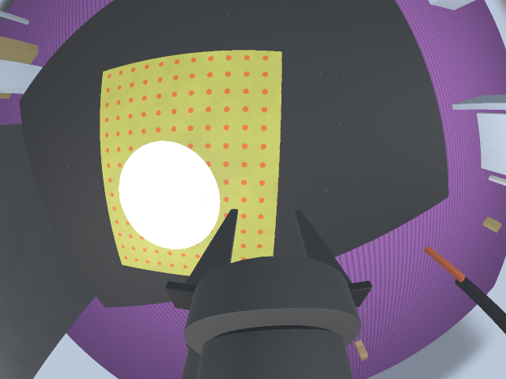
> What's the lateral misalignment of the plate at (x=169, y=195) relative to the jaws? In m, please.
Left: 0.140 m
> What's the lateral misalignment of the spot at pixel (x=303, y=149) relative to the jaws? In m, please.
Right: 0.056 m
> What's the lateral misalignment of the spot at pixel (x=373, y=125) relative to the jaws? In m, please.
Right: 0.171 m
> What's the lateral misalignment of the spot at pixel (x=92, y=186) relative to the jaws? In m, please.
Left: 0.307 m
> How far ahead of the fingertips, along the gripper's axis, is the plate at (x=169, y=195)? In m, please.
0.093 m
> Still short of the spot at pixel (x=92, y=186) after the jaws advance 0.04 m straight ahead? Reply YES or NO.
YES
